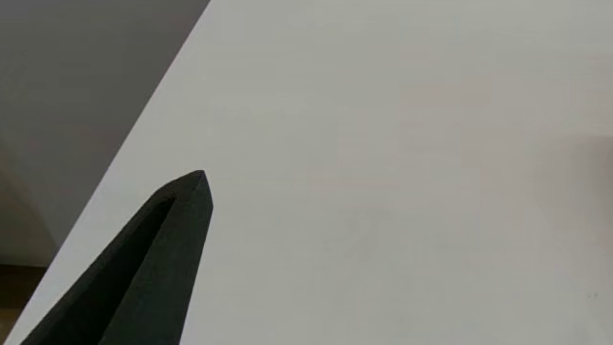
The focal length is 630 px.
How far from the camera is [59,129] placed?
984mm

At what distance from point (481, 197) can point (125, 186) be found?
23.4cm

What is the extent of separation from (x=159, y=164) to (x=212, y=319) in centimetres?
14.1

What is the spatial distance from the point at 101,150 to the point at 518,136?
71.4cm

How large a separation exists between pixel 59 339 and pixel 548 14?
62.7 cm

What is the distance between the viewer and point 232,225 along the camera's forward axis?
1.307 ft

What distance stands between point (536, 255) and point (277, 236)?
0.525 ft

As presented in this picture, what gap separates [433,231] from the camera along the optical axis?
0.385 metres

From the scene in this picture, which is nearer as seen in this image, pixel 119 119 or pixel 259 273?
pixel 259 273

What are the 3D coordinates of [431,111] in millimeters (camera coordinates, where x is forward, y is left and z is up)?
(486, -99, 48)

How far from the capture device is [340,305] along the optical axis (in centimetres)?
34.5

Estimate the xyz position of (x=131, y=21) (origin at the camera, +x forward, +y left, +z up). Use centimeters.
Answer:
(84.6, 21.4, 18.8)

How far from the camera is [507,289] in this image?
347 mm

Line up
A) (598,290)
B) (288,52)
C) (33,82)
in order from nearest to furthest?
(598,290), (288,52), (33,82)

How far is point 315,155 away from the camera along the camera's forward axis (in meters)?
0.449

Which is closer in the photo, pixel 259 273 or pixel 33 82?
pixel 259 273

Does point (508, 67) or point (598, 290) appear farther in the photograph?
point (508, 67)

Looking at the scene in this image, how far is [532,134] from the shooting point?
0.460 m

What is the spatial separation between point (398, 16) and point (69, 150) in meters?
0.609

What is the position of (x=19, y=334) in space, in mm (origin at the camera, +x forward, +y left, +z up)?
(324, 137, -80)

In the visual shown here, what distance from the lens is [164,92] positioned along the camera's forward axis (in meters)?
0.515

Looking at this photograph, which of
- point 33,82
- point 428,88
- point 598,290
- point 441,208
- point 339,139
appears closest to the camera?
point 598,290

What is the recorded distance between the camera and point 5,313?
1.207 metres
